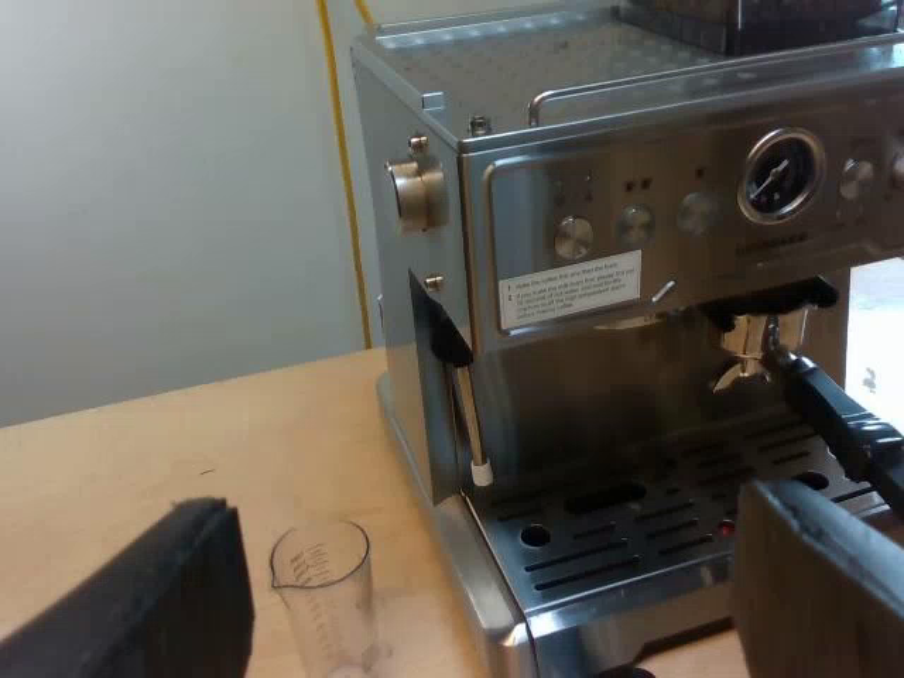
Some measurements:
camera frame: the location of the drip tray seen at 579,537 relative to the round metal knob seen at 572,232, as left/right, up/down, forward/back distances? No need to be exact.
Right: 0.02m / down: 0.16m / forward: 0.16m
Would the round metal knob be narrow enough to fit between fingers spread 0.038m apart? Reply YES or NO.
YES
Down or up in the picture: which way must the drip tray seen at 579,537 go to end up at the espresso machine seen at 629,212?
Up
